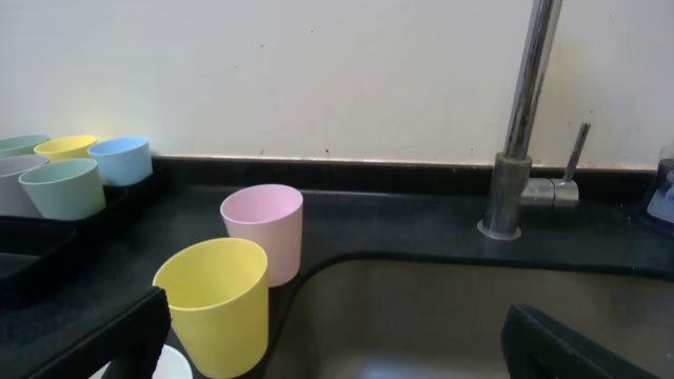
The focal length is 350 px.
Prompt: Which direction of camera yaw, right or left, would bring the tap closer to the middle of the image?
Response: Right

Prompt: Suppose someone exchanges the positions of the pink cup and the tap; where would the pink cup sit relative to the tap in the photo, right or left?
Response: Right

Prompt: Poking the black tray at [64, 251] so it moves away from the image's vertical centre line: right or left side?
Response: Right

